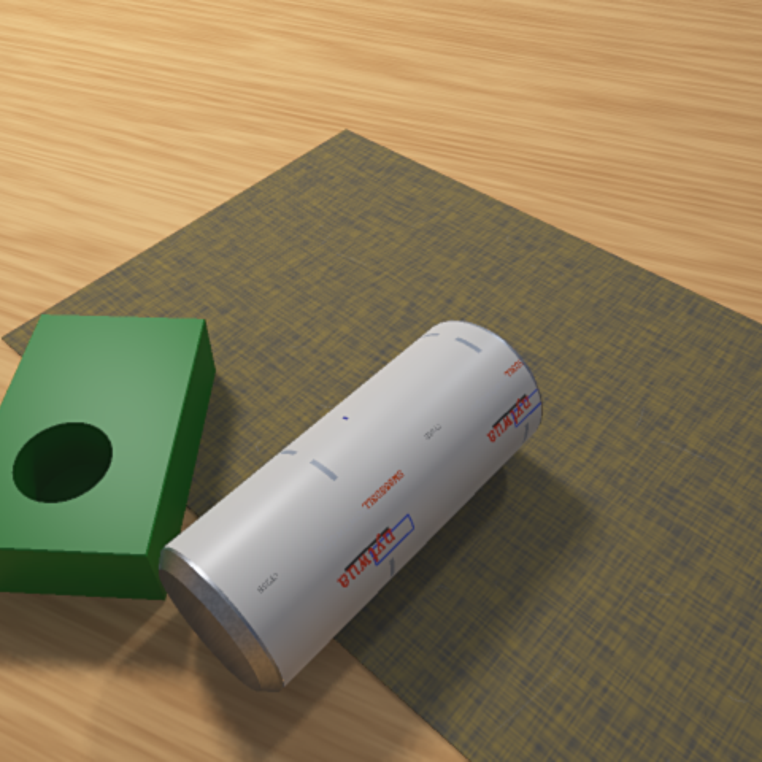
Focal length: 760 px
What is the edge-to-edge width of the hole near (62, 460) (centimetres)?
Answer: 3.3 centimetres
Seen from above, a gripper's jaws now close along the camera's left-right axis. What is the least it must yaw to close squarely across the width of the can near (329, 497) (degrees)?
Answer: 40°
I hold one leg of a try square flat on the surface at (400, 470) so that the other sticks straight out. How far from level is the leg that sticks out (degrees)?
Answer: 59°
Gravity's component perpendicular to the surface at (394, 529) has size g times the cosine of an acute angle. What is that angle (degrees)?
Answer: 58°
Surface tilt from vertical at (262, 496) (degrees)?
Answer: 70°
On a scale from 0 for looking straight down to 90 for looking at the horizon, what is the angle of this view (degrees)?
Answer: 41°
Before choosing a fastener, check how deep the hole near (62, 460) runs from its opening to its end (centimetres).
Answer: 2.5 centimetres
